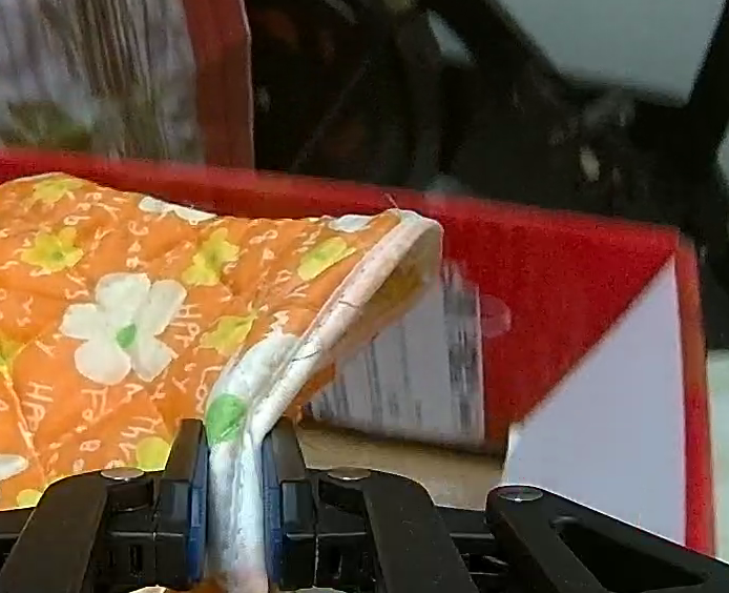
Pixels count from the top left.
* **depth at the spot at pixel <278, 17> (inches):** 40.4
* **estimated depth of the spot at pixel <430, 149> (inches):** 41.7
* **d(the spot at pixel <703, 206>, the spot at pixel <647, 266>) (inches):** 28.6
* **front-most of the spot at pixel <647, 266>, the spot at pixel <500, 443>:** spot at pixel <647, 266>
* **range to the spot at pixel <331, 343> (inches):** 5.3
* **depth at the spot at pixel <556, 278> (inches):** 11.0
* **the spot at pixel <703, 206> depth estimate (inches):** 35.8
